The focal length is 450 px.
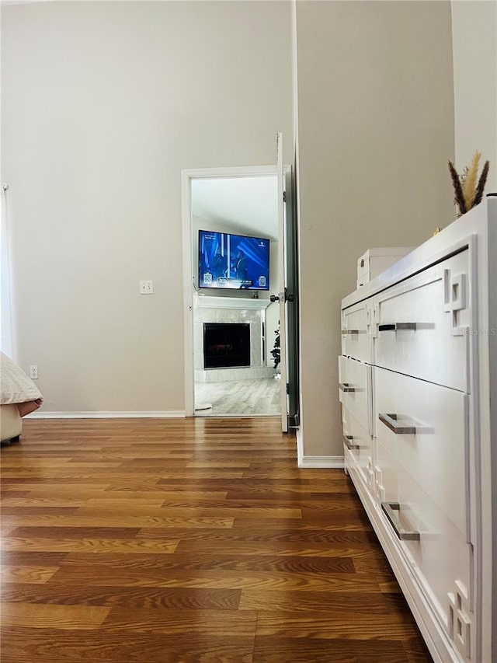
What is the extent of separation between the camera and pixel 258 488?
189cm

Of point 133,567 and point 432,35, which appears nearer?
point 133,567

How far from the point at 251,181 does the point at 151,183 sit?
202 cm

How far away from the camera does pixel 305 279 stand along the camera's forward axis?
2.17 m

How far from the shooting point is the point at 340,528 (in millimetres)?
1456

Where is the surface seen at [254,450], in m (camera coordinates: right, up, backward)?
(0.03, -0.67, -2.56)

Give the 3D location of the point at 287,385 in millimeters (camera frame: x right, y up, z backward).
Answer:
(278, -380, -3207)

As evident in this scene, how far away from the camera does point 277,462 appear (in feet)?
7.47

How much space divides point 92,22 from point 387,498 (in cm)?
445

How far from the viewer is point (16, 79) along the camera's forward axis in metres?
3.95

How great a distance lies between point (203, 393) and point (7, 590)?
426 cm

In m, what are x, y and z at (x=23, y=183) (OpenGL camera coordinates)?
(-1.96, 1.28, -3.94)

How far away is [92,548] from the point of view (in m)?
1.39

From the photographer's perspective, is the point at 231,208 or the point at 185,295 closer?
the point at 185,295

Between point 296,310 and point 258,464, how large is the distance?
4.85 feet

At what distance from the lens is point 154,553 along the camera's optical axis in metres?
1.34

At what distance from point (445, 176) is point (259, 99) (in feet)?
7.22

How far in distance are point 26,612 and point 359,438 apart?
1070 millimetres

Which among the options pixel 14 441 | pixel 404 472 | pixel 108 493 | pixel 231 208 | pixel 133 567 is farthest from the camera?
pixel 231 208

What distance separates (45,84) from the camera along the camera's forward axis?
12.9ft

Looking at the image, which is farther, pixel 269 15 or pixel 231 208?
pixel 231 208

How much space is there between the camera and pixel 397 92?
81.2 inches

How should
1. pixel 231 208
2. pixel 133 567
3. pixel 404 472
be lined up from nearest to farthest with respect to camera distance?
pixel 404 472
pixel 133 567
pixel 231 208
